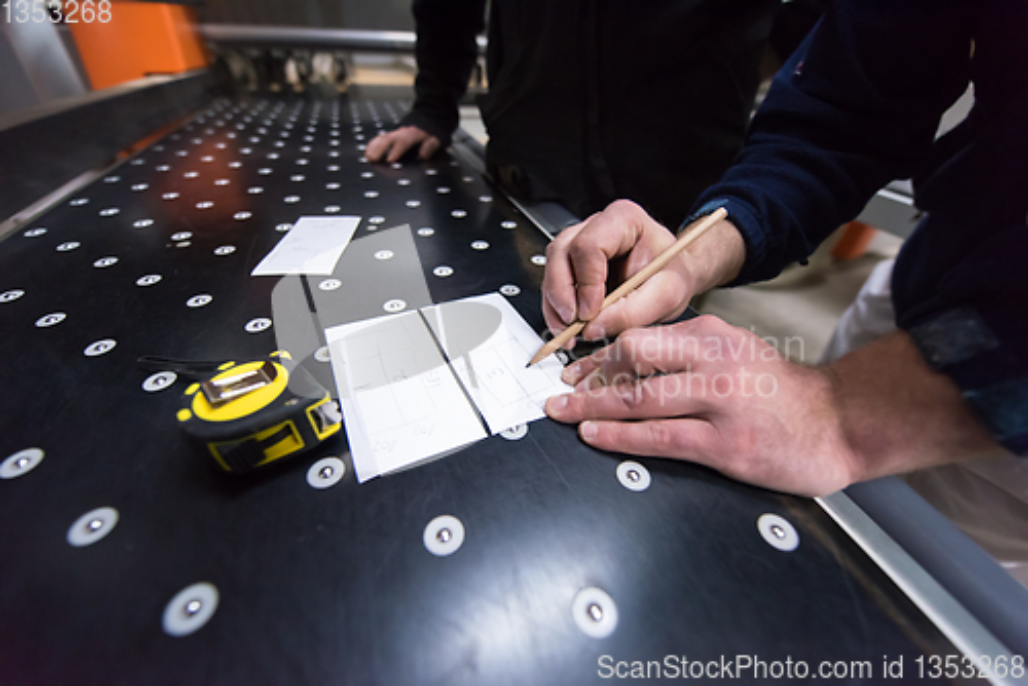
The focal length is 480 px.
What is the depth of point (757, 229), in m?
0.388
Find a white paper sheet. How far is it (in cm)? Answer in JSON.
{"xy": [434, 385], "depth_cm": 29.2}
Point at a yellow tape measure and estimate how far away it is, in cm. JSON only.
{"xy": [258, 413], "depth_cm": 22.3}
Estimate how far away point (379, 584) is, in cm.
20.5
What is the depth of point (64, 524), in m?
0.216
